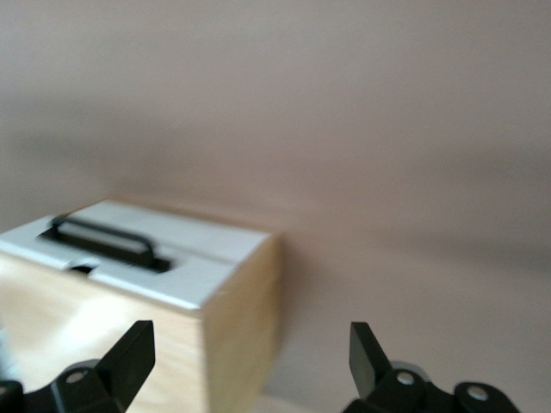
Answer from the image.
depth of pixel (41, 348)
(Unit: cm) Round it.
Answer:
From the viewpoint of this photo, pixel (41, 348) is 44 centimeters away.
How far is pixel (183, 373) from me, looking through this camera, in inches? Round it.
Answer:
Pixel (183, 373) lies at roughly 14 inches from the camera.
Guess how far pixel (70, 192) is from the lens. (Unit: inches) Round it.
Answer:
Pixel (70, 192) appears at a camera distance of 24 inches.
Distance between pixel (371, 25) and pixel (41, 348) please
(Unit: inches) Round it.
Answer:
Pixel (371, 25) and pixel (41, 348) sit about 22 inches from each other.
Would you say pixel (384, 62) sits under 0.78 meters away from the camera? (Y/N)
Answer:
Y
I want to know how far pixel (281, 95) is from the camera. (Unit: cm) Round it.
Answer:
The distance between the lens and pixel (281, 95) is 42 centimeters.
